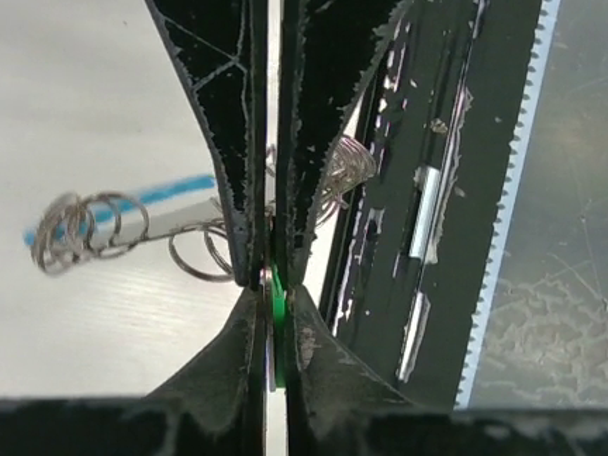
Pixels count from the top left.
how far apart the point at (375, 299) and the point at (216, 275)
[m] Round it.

About 0.12 m.

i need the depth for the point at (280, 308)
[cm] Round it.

Looks like 12 cm.

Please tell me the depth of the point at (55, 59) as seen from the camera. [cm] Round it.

About 35 cm from the camera.

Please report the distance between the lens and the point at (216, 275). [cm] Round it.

Approximately 39 cm.

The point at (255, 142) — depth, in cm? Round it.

The camera is 9 cm from the point at (255, 142).

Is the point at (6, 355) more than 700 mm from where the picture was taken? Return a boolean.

false

